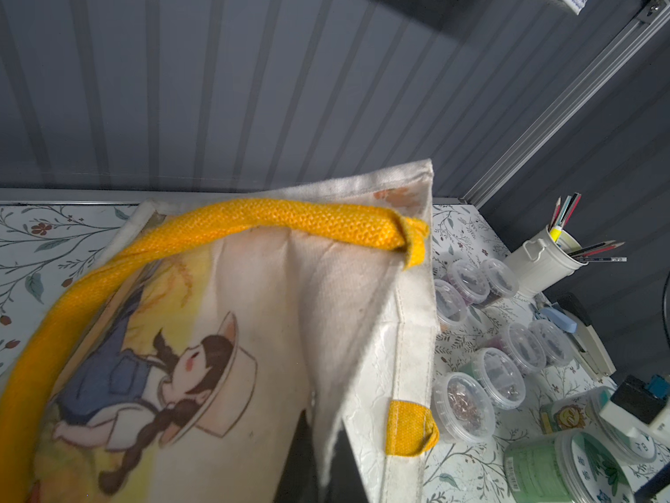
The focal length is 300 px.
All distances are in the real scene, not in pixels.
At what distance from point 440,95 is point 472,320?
360 mm

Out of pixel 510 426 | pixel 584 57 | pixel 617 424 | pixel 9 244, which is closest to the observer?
pixel 9 244

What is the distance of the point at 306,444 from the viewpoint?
0.246 feet

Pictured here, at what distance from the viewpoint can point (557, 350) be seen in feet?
1.549

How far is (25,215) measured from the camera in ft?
0.982

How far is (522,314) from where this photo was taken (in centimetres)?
60.1

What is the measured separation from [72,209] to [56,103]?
10.5cm

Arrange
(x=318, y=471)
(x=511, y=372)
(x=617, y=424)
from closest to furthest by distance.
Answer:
(x=318, y=471) → (x=617, y=424) → (x=511, y=372)

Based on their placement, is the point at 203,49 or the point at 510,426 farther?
the point at 510,426

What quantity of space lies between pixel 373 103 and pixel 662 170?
1.750 ft

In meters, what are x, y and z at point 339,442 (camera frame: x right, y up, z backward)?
(0.001, -0.047, -0.077)

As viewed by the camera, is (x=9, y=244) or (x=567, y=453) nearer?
(x=9, y=244)

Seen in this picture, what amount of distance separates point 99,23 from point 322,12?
22.1cm

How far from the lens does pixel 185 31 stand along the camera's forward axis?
0.292 m

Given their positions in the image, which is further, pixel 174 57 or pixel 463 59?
pixel 463 59

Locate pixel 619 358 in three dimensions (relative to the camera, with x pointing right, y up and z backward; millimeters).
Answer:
(565, -201, -622)

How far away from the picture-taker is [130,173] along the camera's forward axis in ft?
1.244

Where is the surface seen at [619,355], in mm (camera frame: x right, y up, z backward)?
(563, -195, -621)

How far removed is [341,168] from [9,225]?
17.49 inches

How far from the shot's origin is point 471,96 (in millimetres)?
537

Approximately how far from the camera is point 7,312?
24.8 centimetres

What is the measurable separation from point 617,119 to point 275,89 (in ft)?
2.146

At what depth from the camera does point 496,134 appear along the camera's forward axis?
0.664m
